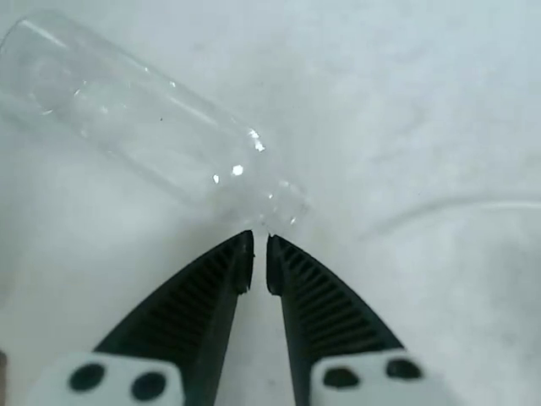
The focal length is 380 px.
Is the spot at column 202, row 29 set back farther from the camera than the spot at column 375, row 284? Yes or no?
yes
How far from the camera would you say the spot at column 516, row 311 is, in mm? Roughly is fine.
169 mm
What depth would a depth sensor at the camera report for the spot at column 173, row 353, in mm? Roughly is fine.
84 mm
